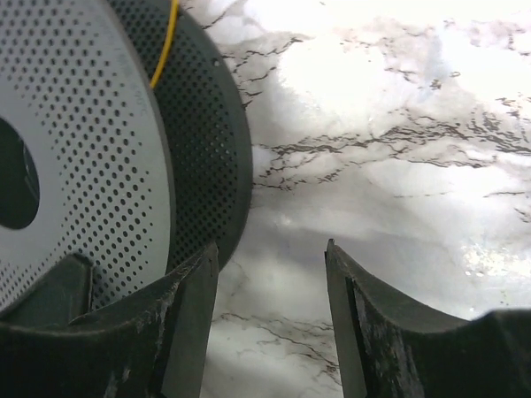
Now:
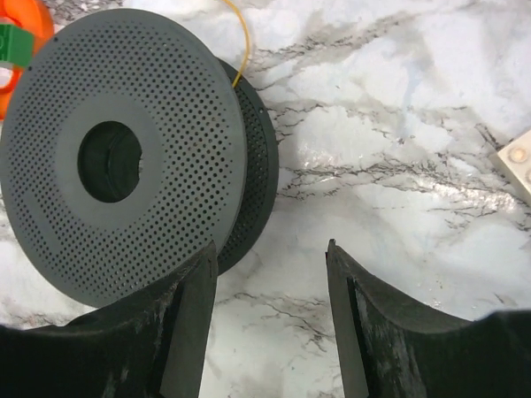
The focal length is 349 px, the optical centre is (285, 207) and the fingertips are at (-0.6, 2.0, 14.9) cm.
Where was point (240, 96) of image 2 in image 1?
[183, 45]
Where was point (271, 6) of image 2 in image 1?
out of view
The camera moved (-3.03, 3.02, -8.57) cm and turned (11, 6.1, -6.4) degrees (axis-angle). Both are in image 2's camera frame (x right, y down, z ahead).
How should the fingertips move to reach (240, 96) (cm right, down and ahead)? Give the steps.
Match in image 1: (183, 45)
Lens distortion: small
With the camera's turn undone = (183, 45) rotated by (-11, -6.1, 6.4) degrees = (165, 105)
Shift in x = 165 − 240 = -75 px
Pixels from centre = 165 − 285 = -120 px
Depth = (focal length × move right − pixels from centre × move ahead) ÷ shift = (349 × (-3.03) − (-120) × (-8.57)) ÷ (-75) = (-1057.47 − 1028.4) ÷ (-75) = -2085.87 ÷ (-75) = 27.8 cm
Right of the camera = (x − centre x) × depth ÷ focal length = (240 − 285) × 27.8 ÷ 349 = -3.6 cm
Down from the camera = (y − centre y) × depth ÷ focal length = (96 − 207) × 27.8 ÷ 349 = -8.8 cm
From the fingertips = (right, down, depth) − fingertips = (-3.6, -8.8, 27.8) − (-0.6, 2.0, 14.9) = (-3.0, -10.8, 12.9) cm
Between the fingers? no
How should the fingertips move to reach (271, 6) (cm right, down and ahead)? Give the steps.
Match in image 1: out of view, so can't triangulate
Depth ≈ 26.4 cm
Right of the camera ≈ -1.1 cm
Down from the camera ≈ -15.4 cm
From the fingertips = (right, down, depth) − fingertips = (-1.1, -15.4, 26.4) − (-0.6, 2.0, 14.9) = (-0.5, -17.4, 11.5) cm
Between the fingers? no
